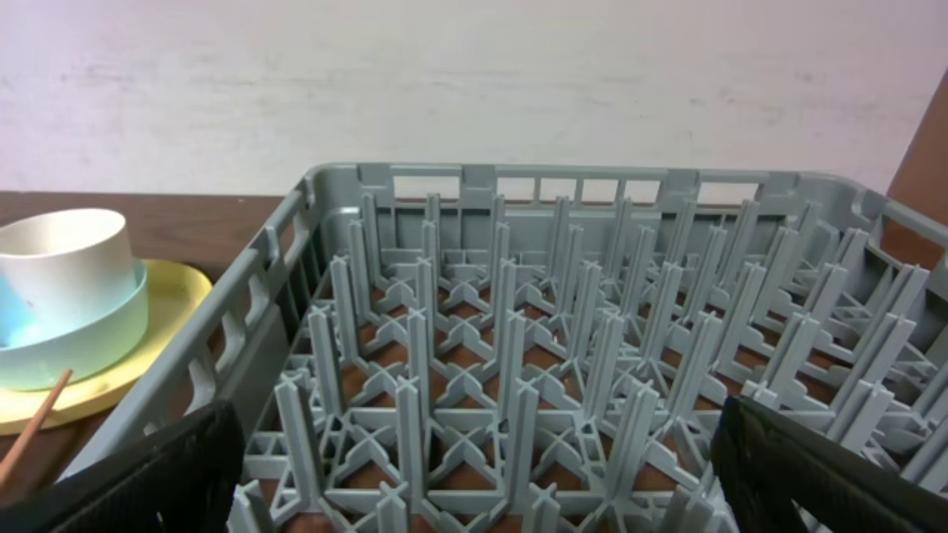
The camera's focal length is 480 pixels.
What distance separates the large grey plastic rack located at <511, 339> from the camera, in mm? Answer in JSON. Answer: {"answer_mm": 267}
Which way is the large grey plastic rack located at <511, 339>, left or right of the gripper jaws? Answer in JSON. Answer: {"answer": "right"}
